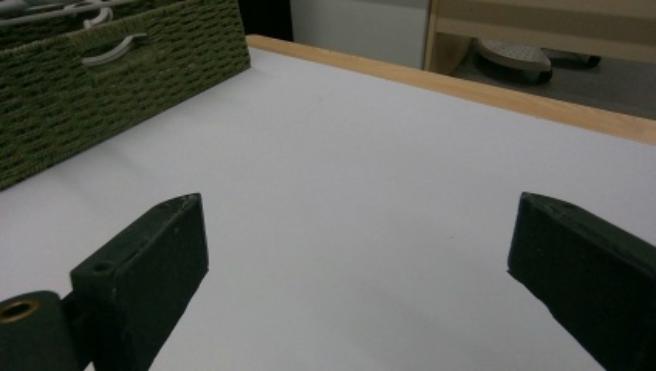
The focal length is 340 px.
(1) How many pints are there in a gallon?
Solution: Eight pints
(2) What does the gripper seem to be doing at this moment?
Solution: Hovering open, holding nothing
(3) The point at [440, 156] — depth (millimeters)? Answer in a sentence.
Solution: The range from the camera to the point at [440, 156] is 346 mm.
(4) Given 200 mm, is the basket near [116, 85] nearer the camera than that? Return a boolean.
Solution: false
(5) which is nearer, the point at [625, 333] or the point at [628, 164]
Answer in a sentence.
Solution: In the comparison between the point at [625, 333] and the point at [628, 164], the closer to the camera is the point at [625, 333].
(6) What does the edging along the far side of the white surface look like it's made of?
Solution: Light-coloured wood
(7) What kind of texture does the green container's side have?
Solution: It has a woven texture, with rows of interlaced strands.
